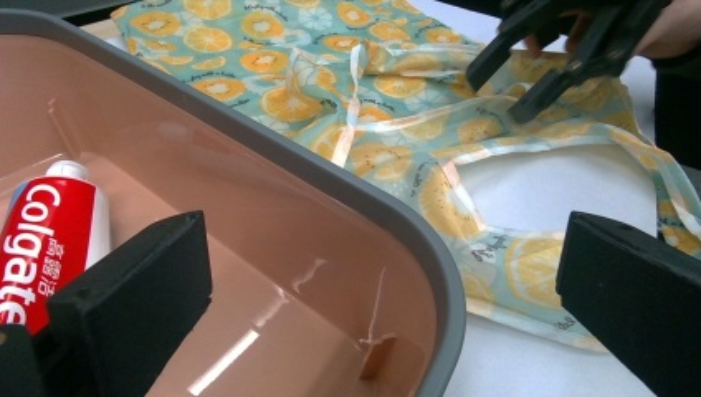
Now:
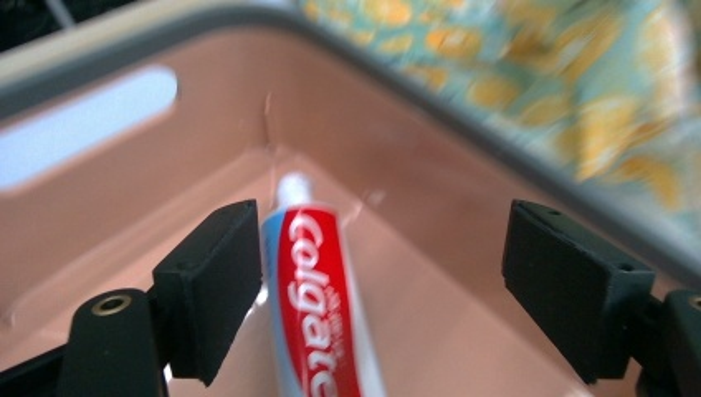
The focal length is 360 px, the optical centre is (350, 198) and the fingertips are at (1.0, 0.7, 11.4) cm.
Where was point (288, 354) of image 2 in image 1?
out of view
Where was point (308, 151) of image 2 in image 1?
[109, 155]
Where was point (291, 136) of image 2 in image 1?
[91, 141]
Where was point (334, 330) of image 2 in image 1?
[45, 272]
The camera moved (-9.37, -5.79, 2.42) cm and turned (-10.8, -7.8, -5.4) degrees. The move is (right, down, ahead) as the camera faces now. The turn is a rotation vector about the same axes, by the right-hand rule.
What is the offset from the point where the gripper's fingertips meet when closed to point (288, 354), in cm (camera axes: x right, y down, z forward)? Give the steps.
Same point in image 1: out of view, so can't triangulate
Estimated depth: about 12.4 cm
Right of the camera = (x - centre x) * depth / focal length = (288 - 350) * 12.4 / 360 = -2.1 cm
Down from the camera = (y - centre y) * depth / focal length = (354 - 198) * 12.4 / 360 = 5.4 cm
Offset = (right, down, depth) - fingertips = (-2.1, 5.4, 12.4) - (1.0, 0.7, 11.4) = (-3.1, 4.7, 1.0) cm
Would the fingertips close on that exact spot? no
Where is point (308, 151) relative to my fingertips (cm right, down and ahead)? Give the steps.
Same point in image 1: (109, 155)
Lens distortion: small
Without the rotation = (109, 155) rotated by (10.8, 7.8, 5.4) degrees = (173, 70)
Shift in x = 173 - 308 = -135 px
Pixels from centre = 173 - 350 = -177 px
Depth = (focal length * move right - pixels from centre * move ahead) / shift = (360 * (-9.37) - (-177) * 2.42) / (-135) = (-3373.2 - (-428.34)) / (-135) = -2944.86 / (-135) = 21.8 cm
Right of the camera = (x - centre x) * depth / focal length = (308 - 350) * 21.8 / 360 = -2.5 cm
Down from the camera = (y - centre y) * depth / focal length = (151 - 198) * 21.8 / 360 = -2.8 cm
Offset = (right, down, depth) - fingertips = (-2.5, -2.8, 21.8) - (1.0, 0.7, 11.4) = (-3.5, -3.5, 10.4) cm
Would the fingertips close on that exact spot? no
